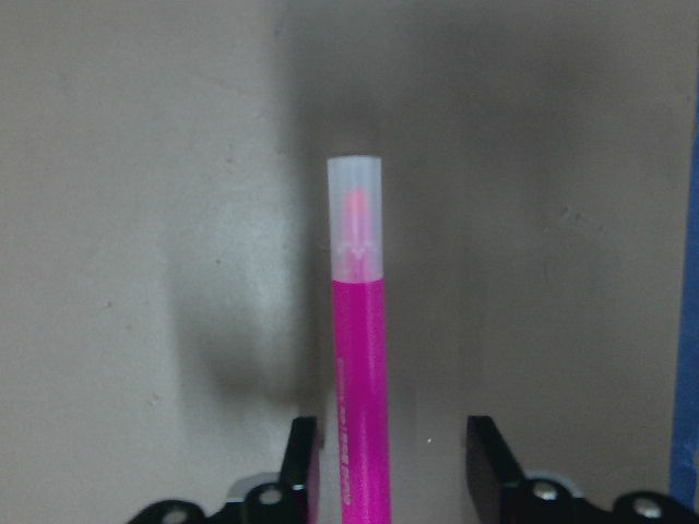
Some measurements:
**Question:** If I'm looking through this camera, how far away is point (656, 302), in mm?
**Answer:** Its depth is about 163 mm.

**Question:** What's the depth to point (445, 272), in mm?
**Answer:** It's roughly 159 mm from the lens.

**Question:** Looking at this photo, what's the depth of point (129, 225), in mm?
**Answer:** About 152 mm.

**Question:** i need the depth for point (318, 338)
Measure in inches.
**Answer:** Point (318, 338) sits about 6.3 in away.

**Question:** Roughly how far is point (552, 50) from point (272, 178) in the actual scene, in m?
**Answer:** Straight line: 0.092 m.

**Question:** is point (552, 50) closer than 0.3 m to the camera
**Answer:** yes

